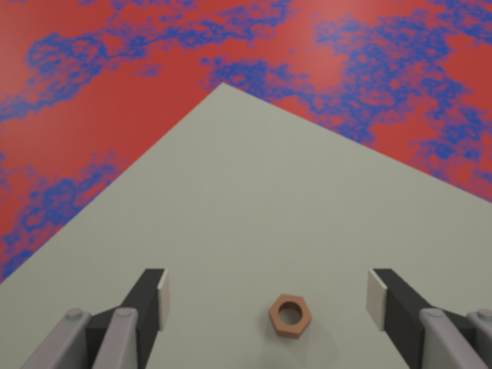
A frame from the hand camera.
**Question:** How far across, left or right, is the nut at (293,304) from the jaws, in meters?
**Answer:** The left/right gap between the gripper fingers and the nut at (293,304) measures 0.018 m right.

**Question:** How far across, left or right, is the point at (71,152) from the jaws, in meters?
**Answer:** The left/right gap between the gripper fingers and the point at (71,152) measures 0.133 m left.

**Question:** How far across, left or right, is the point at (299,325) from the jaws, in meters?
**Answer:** The left/right gap between the gripper fingers and the point at (299,325) measures 0.019 m right.

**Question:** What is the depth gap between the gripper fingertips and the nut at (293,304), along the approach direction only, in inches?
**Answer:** For the fingertips to be even with the nut at (293,304), the arm must advance 2.0 in.

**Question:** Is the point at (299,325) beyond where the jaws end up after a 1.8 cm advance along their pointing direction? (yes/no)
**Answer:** yes

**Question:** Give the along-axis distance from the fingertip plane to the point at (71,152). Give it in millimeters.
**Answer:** The fingertips would draw level with the point at (71,152) after a forward move of 149 mm.

